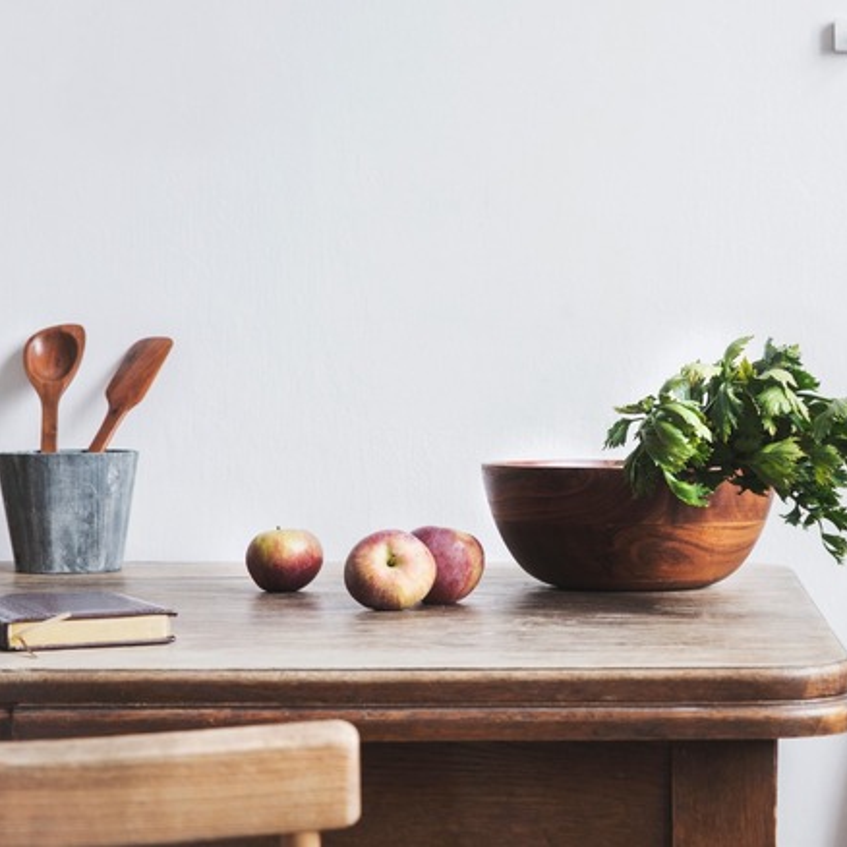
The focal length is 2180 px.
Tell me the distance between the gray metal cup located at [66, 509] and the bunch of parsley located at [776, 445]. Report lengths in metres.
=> About 0.82 m.
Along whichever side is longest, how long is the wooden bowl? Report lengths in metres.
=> About 0.26 m.
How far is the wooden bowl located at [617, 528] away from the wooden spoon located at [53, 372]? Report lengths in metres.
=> About 0.81 m.
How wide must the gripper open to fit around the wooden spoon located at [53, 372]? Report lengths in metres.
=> About 0.06 m.
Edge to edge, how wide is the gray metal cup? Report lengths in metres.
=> About 0.14 m.
